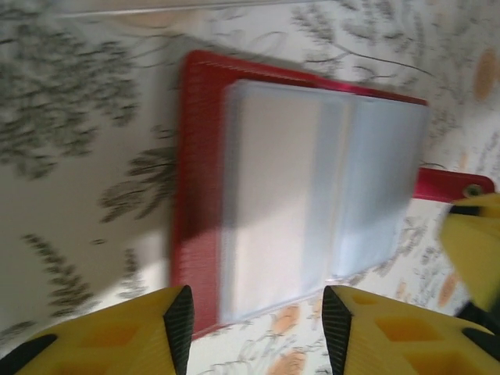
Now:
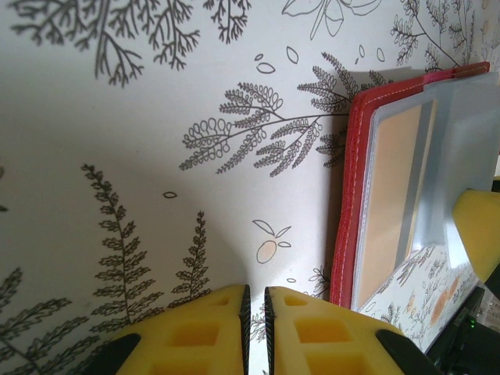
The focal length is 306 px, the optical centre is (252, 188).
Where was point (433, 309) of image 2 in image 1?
[438, 292]
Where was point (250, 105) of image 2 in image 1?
[156, 165]
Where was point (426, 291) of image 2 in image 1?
[421, 277]
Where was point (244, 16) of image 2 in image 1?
[134, 104]
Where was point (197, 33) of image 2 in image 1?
[94, 128]
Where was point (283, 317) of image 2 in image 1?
on the gripper
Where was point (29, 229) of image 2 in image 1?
out of view
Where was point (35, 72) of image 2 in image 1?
out of view
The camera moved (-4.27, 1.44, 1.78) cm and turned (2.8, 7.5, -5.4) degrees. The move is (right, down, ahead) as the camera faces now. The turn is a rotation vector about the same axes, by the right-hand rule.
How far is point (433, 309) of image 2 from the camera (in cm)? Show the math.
Match in image 1: (438, 292)
Lens distortion: small
With the camera's turn undone = (438, 292) rotated by (-2.8, -7.5, 5.4) degrees = (379, 316)
Shift in x = 379 − 433 = -54 px
Pixels from centre = 379 − 252 = 127 px
Depth = (focal length × move right − pixels from centre × move ahead) / shift = (306 × (-4.27) − 127 × 1.78) / (-54) = (-1306.62 − 226.06) / (-54) = -1532.68 / (-54) = 28.4 cm
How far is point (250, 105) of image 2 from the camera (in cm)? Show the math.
Match in image 1: (156, 165)
Lens distortion: small
With the camera's turn undone = (156, 165) rotated by (-2.8, -7.5, 5.4) degrees = (112, 168)
Shift in x = 112 − 250 = -138 px
Pixels from centre = 112 − 252 = -140 px
Depth = (focal length × move right − pixels from centre × move ahead) / shift = (306 × (-4.27) − (-140) × 1.78) / (-138) = (-1306.62 − (-249.2)) / (-138) = -1057.42 / (-138) = 7.7 cm
